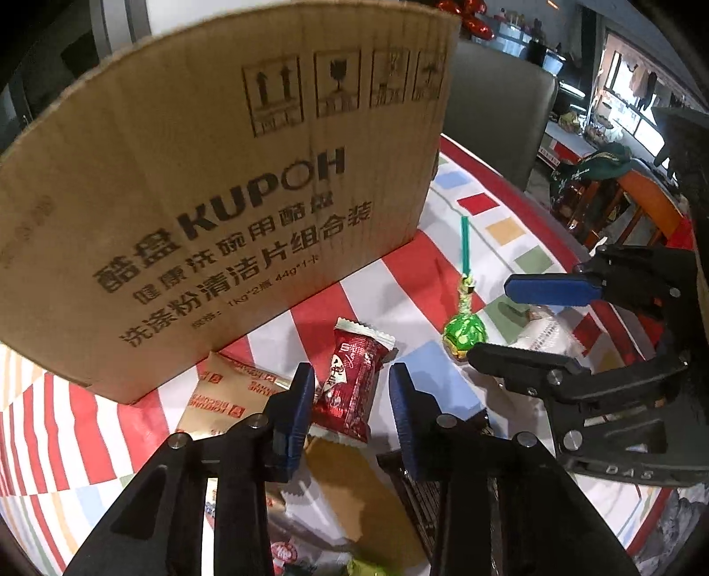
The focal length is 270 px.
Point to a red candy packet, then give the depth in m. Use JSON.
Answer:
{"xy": [349, 380], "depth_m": 0.124}

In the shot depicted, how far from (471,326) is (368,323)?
0.194 ft

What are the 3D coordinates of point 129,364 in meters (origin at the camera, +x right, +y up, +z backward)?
(-0.112, -0.032, -0.101)

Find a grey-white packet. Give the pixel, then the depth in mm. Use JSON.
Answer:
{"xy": [545, 332], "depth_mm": 126}

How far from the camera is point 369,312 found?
162mm

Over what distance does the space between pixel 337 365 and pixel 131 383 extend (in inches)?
4.65

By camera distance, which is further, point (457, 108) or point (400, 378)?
point (457, 108)

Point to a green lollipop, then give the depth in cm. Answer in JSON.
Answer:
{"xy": [465, 332], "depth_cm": 13.2}

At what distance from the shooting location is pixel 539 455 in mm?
56

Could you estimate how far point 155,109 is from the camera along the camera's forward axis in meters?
0.041

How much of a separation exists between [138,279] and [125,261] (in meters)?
0.010

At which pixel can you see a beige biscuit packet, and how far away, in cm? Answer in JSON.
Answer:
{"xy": [221, 390], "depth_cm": 11.0}

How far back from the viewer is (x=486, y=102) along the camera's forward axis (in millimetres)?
435

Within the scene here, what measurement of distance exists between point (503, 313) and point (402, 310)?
2.78 inches

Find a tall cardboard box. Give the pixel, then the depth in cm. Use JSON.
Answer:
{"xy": [221, 177], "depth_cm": 7.1}

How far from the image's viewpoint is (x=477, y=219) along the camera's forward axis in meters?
0.204

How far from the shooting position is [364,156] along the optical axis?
0.099 metres

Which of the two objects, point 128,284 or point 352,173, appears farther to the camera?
point 352,173

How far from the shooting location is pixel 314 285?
157mm

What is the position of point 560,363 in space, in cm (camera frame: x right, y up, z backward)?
(8.1, -2.4, -8.1)

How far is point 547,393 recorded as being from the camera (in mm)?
79
